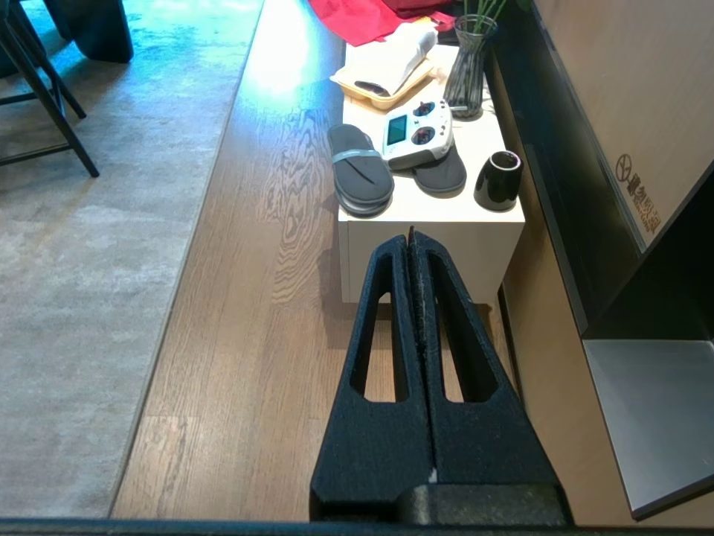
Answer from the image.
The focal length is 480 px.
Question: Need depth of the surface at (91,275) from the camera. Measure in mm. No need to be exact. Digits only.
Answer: 1384

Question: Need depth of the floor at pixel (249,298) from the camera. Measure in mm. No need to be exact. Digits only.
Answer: 1337

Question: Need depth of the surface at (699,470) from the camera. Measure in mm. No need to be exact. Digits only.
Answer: 702

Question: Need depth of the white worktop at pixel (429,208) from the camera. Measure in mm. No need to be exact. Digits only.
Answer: 984

